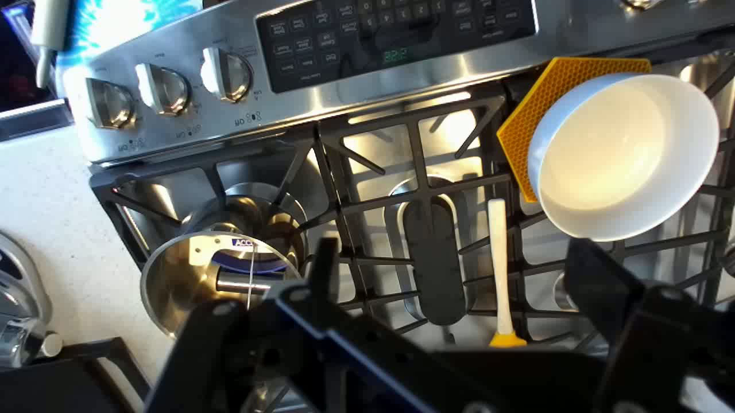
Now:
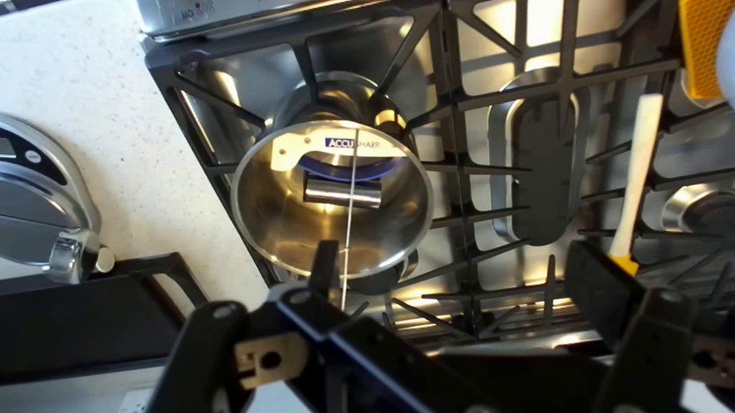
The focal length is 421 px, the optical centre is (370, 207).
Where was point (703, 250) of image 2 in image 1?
[583, 327]
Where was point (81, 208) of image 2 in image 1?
[33, 299]
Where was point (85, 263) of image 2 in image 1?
[30, 348]
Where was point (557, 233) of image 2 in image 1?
[459, 313]
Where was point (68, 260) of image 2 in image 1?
[12, 346]
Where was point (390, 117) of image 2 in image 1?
[286, 219]
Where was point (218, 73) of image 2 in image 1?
[155, 186]
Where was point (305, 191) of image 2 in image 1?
[217, 282]
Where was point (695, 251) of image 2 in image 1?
[578, 329]
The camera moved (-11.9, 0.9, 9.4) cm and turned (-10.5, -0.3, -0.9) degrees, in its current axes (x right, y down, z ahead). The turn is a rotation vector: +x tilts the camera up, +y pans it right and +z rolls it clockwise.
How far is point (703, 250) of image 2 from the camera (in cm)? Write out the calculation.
In image 1: (583, 327)
Lens distortion: small
Corrected for the turn = (583, 327) rotated by (10.5, 0.3, 0.9) degrees = (577, 250)
Parallax in x = 577 - 703 = -126 px
Pixels from centre = 577 - 370 = 207 px
Depth = (focal length * move right - pixels from centre * move ahead) / parallax = (421 * (-11.9) - 207 * 9.4) / (-126) = (-5009.9 - 1945.8) / (-126) = -6955.7 / (-126) = 55.2 cm
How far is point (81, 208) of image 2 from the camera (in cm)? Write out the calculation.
In image 1: (33, 299)
Lens distortion: small
Corrected for the turn = (33, 299) rotated by (10.5, 0.3, 0.9) degrees = (43, 215)
Parallax in x = 43 - 81 = -38 px
Pixels from centre = 43 - 370 = -327 px
Depth = (focal length * move right - pixels from centre * move ahead) / parallax = (421 * (-11.9) - (-327) * 9.4) / (-38) = (-5009.9 - (-3073.8)) / (-38) = -1936.1 / (-38) = 50.9 cm
